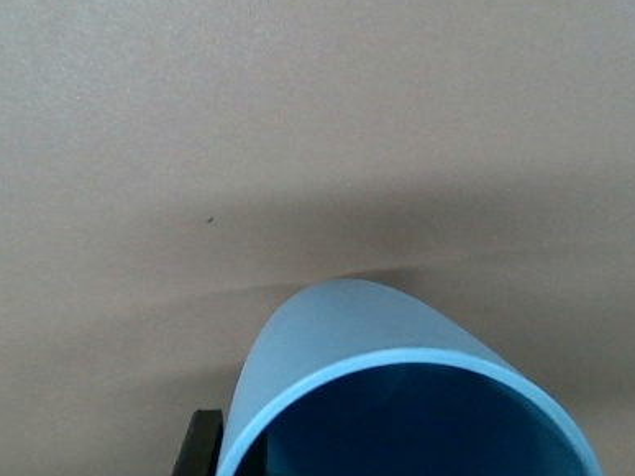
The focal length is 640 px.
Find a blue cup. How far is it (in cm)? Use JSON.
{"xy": [376, 398], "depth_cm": 23.1}
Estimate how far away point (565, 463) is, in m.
0.137
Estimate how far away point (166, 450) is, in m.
0.245
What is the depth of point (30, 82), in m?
0.219
